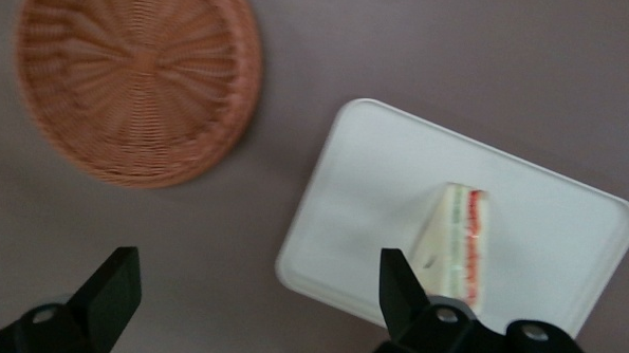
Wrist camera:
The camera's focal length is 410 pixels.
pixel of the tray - (375, 179)
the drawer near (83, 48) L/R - not in frame
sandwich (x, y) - (455, 238)
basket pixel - (139, 52)
